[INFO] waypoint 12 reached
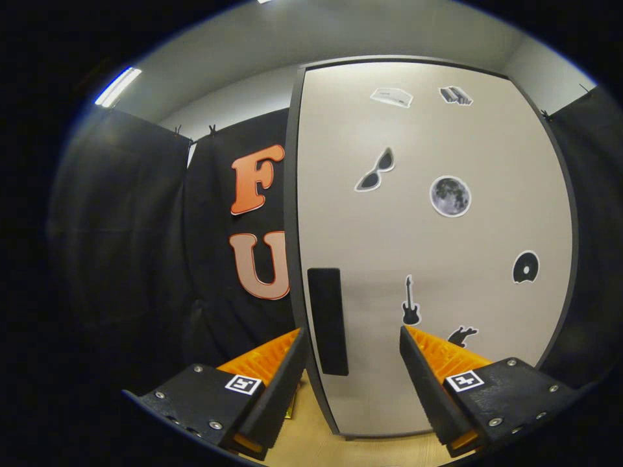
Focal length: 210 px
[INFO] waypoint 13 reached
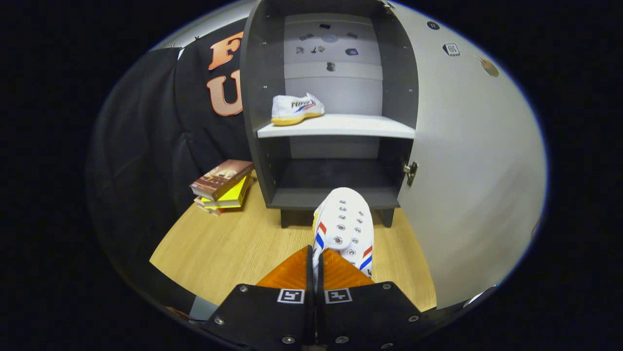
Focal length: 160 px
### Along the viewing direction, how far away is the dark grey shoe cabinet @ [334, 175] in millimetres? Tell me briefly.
Depth: 475 millimeters.

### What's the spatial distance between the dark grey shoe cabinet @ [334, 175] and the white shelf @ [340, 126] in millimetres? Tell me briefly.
Approximately 214 millimeters.

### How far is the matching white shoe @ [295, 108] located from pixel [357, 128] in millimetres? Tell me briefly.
Approximately 139 millimeters.

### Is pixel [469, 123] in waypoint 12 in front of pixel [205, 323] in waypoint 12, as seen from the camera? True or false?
true

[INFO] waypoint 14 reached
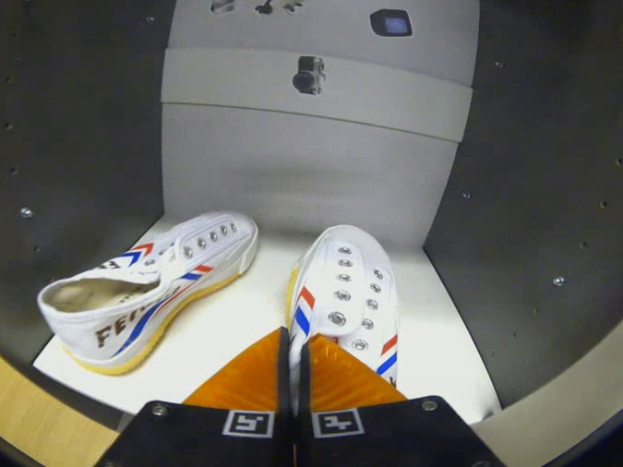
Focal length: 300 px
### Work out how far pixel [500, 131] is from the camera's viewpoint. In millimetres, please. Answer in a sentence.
The camera is 218 millimeters from pixel [500, 131].

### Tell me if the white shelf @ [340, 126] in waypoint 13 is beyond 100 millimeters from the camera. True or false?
true

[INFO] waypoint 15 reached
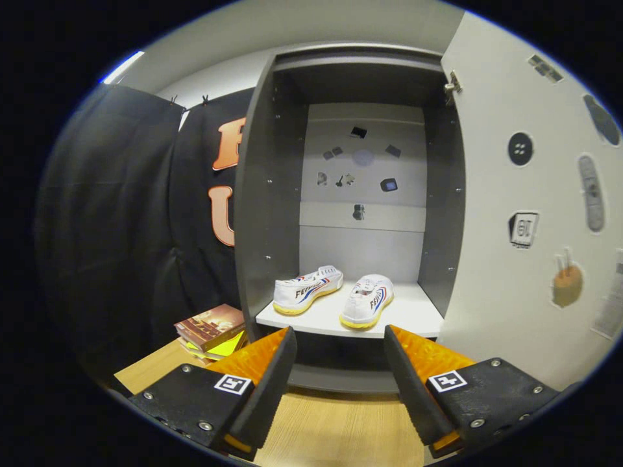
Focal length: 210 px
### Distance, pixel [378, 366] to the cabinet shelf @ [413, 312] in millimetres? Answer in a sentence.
They're about 190 millimeters apart.

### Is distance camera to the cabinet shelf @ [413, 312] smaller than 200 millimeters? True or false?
false

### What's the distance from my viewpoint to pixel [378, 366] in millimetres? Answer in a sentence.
Its depth is about 376 millimeters.

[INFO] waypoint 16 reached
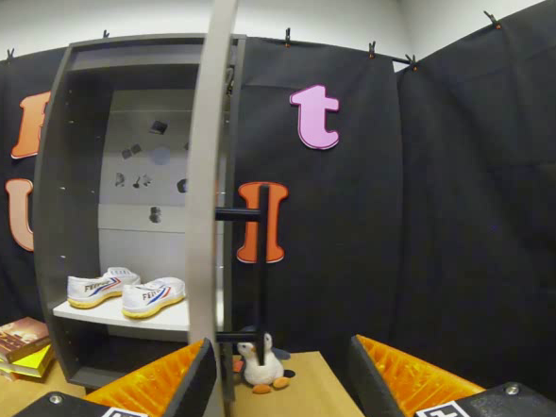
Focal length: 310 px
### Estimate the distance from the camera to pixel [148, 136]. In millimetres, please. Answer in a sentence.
It's roughly 759 millimeters from the lens.

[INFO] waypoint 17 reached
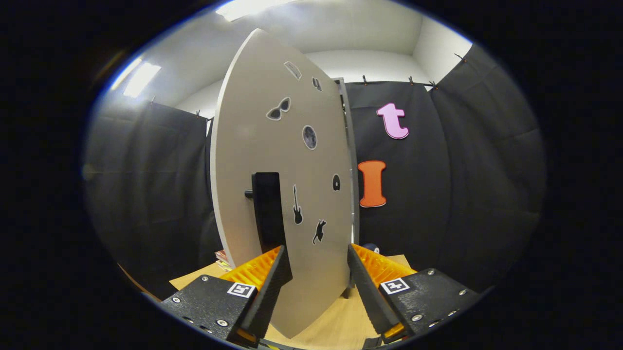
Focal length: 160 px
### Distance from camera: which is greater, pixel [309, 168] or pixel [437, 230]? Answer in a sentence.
Pixel [437, 230] is the farther one.

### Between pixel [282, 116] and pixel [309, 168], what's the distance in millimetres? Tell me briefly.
Approximately 96 millimeters.

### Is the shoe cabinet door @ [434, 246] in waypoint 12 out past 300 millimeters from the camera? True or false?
false

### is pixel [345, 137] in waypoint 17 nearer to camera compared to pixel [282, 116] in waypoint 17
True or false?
false

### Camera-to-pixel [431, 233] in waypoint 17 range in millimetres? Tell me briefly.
Approximately 728 millimeters.

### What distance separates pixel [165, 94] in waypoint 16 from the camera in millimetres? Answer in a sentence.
The depth is 758 millimeters.

